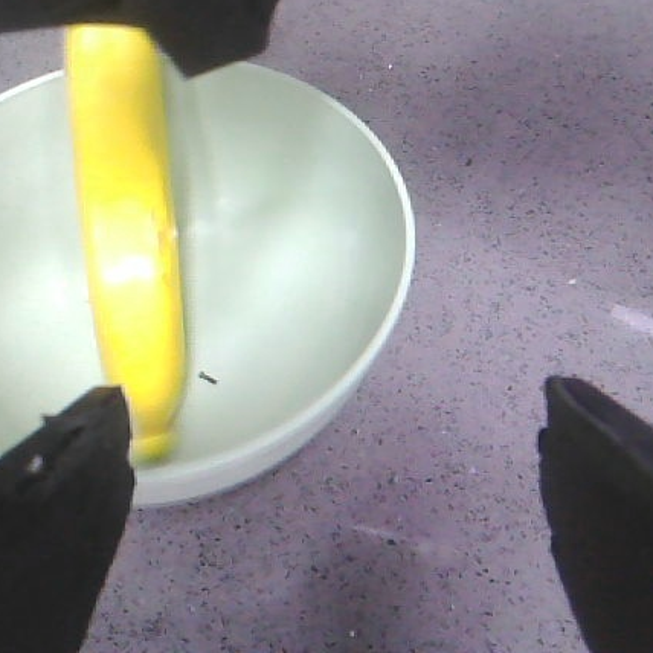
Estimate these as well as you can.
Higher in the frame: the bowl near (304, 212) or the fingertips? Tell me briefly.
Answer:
The bowl near (304, 212) is higher in the frame.
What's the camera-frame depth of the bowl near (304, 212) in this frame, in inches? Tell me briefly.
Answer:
14 in.
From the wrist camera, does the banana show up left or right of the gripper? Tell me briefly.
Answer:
I'd say left.
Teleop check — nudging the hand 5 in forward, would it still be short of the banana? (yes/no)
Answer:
yes
